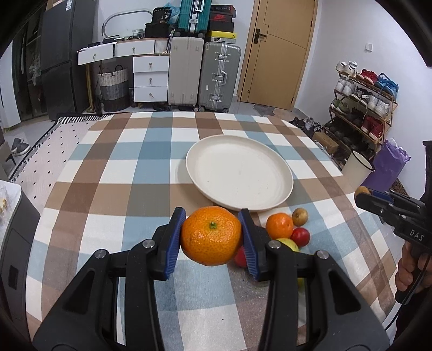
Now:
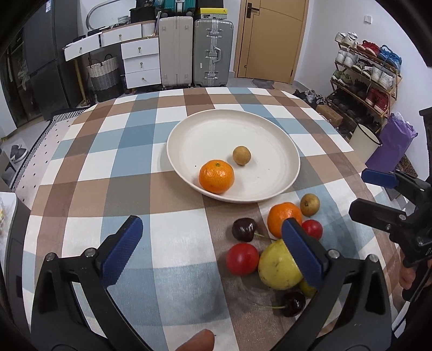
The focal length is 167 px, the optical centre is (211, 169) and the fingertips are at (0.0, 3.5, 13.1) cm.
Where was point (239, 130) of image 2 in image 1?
[244, 154]
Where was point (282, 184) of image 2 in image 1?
[278, 199]
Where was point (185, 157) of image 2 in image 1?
[200, 172]
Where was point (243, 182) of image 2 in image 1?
[246, 196]
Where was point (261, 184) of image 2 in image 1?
[260, 198]
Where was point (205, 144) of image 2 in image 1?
[215, 164]
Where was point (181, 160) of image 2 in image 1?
[197, 175]
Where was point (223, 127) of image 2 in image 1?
[231, 150]
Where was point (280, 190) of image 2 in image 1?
[276, 204]
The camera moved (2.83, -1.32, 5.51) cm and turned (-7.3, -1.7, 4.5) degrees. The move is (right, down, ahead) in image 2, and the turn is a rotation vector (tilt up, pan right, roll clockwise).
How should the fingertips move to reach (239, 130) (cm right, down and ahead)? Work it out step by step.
Same point in image 1: (244, 154)
Lens distortion: small
With the camera's turn undone = (244, 154) rotated by (7.3, 1.7, -4.5) degrees = (248, 129)
Parallax in x = 248 - 239 = 9 px, too small to triangulate
Depth by eye ≈ 33.2 cm
Right of the camera ≈ 5.8 cm
Down from the camera ≈ -8.0 cm
Offset = (right, down, depth) - fingertips = (5.8, -8.0, 33.2) - (0.0, 3.5, 13.1) = (5.8, -11.5, 20.1) cm
Between the fingers? no
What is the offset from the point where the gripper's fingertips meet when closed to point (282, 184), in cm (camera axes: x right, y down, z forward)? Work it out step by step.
Same point in image 1: (278, 199)
Lens distortion: too large to triangulate
Depth by eye ≈ 24.3 cm
Right of the camera ≈ 11.1 cm
Down from the camera ≈ 2.3 cm
Offset = (right, down, depth) - fingertips = (11.1, 2.3, 24.3) - (0.0, 3.5, 13.1) = (11.1, -1.2, 11.2) cm
Between the fingers? no
